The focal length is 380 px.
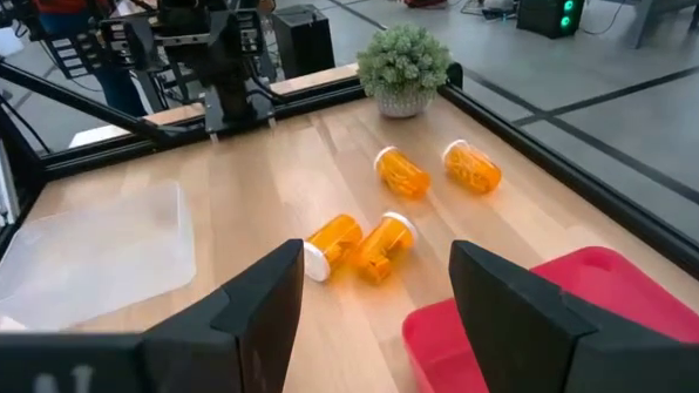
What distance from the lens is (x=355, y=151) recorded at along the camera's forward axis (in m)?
0.59

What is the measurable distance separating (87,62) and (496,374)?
7.277 feet

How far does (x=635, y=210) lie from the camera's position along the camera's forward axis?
1.341 feet

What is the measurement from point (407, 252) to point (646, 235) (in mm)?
244

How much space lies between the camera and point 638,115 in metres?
2.14

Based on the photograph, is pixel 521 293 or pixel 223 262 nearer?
pixel 521 293

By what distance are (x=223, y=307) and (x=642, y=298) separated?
334 mm

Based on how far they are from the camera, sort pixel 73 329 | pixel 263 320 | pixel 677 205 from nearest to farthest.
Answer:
pixel 263 320 < pixel 73 329 < pixel 677 205

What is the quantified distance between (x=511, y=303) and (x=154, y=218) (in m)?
0.52

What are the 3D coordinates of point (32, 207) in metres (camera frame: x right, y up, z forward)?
(-0.504, -0.017, 0.584)

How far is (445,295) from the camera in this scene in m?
0.37

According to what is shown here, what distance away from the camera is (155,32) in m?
0.44

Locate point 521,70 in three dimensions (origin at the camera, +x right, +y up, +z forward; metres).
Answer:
(1.254, 0.918, 2.783)

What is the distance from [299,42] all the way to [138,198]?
2.18 m

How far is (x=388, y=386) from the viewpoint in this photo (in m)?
0.31

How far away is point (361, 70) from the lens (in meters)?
0.62

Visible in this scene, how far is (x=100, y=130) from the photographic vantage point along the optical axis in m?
0.78

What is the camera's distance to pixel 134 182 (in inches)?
23.55

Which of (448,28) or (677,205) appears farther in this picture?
(448,28)

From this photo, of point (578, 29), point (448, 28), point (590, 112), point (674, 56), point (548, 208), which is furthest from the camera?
point (448, 28)

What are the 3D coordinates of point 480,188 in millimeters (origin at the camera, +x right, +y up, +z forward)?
(161, 10, 472)

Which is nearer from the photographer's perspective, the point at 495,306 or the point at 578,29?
the point at 495,306

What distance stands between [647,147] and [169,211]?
2252 millimetres
